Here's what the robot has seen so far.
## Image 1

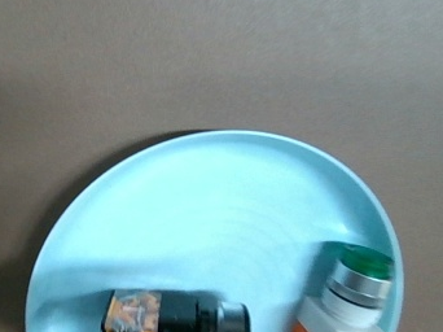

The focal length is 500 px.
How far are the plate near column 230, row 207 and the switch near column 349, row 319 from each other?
~77 mm.
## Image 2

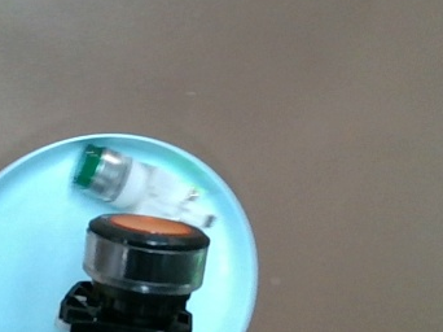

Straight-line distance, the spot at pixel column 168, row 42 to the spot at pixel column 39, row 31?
~71 mm.
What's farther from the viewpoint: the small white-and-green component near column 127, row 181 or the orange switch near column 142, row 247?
The small white-and-green component.
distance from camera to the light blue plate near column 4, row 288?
~263 mm.
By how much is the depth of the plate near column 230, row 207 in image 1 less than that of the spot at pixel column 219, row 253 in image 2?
69 mm.
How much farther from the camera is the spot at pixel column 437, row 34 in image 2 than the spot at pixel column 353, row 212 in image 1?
113 mm.
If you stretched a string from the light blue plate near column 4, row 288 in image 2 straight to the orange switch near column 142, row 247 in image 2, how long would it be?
~166 mm.
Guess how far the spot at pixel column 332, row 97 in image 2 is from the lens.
~340 mm.
